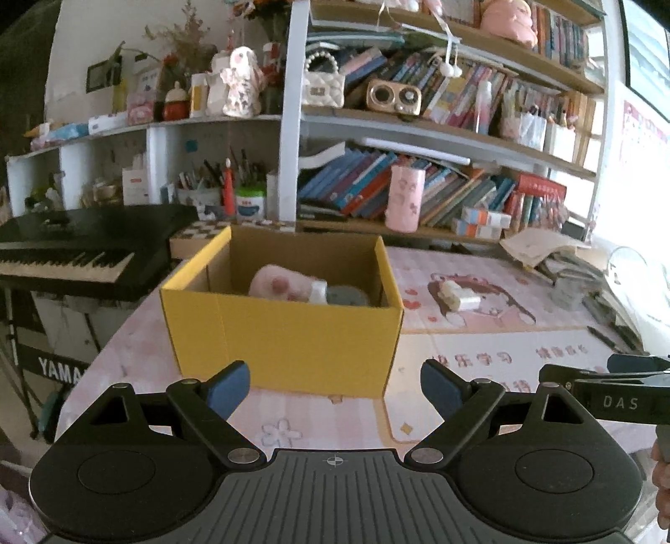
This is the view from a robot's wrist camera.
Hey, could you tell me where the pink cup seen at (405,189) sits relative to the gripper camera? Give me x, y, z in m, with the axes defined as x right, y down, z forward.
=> (0.169, -0.242, 0.732)
